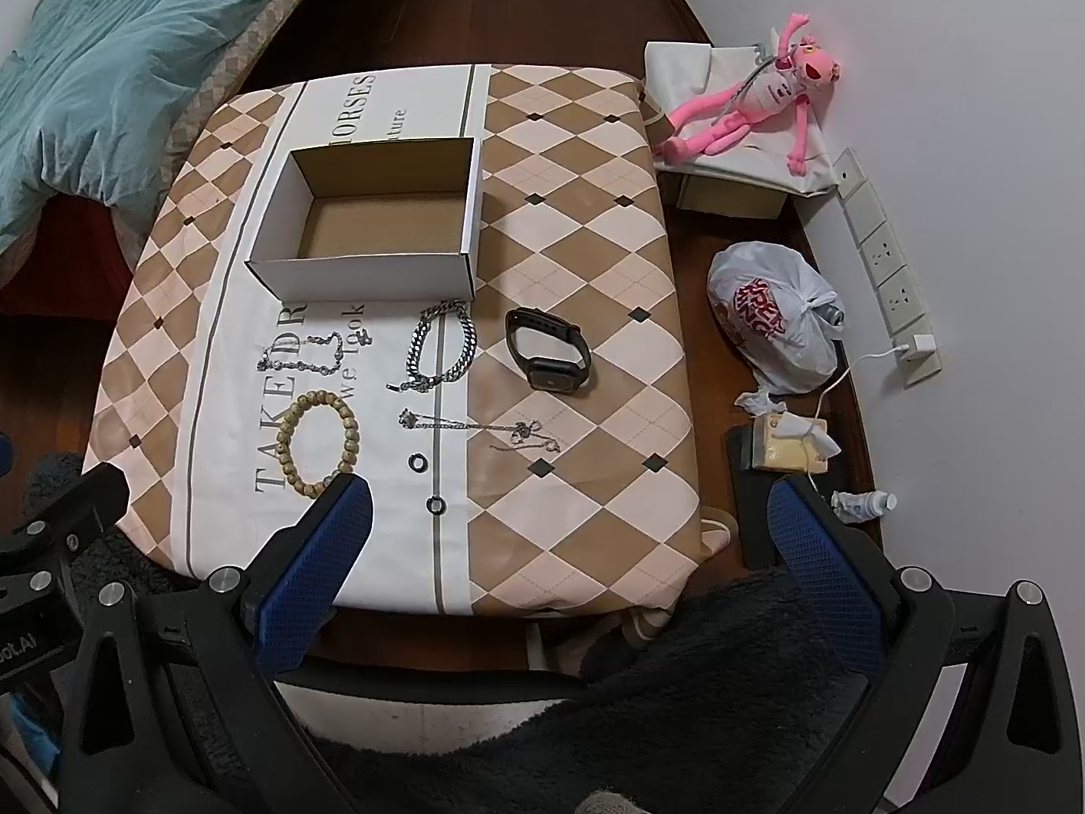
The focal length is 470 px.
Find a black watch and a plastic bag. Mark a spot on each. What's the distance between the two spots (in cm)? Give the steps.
Black watch: pixel (545, 372), depth ≈ 33.3 cm
Plastic bag: pixel (767, 300), depth ≈ 70.5 cm
Offset across the image ≈ 34.2 cm
Depth offset = 70.5 − 33.3 = 37.2 cm
Straight-line distance = √(offset across the image² + depth offset²) = √(34.2² + 37.2²) = 50.5 cm
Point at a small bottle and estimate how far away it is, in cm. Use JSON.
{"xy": [856, 508], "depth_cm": 67.0}
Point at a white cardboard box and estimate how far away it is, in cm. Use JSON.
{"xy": [371, 213], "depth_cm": 40.1}
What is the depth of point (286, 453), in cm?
30.9
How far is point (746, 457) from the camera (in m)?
0.782
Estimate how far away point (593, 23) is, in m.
1.311
